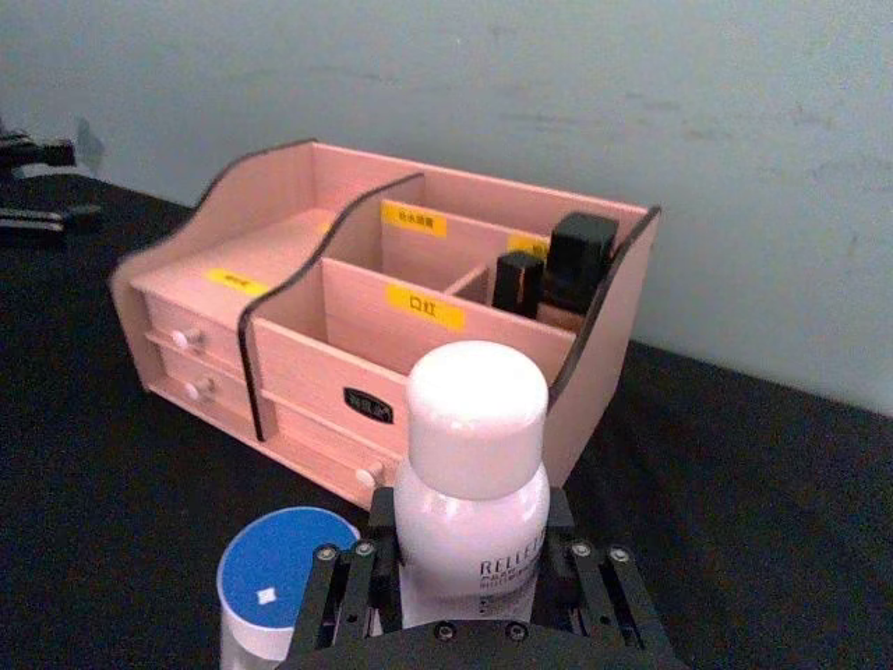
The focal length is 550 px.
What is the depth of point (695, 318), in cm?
43.9
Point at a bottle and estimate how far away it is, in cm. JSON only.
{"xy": [472, 482], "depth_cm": 12.4}
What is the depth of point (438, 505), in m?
0.131
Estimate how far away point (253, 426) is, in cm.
34.3
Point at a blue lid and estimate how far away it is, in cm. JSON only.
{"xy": [265, 566], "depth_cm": 20.8}
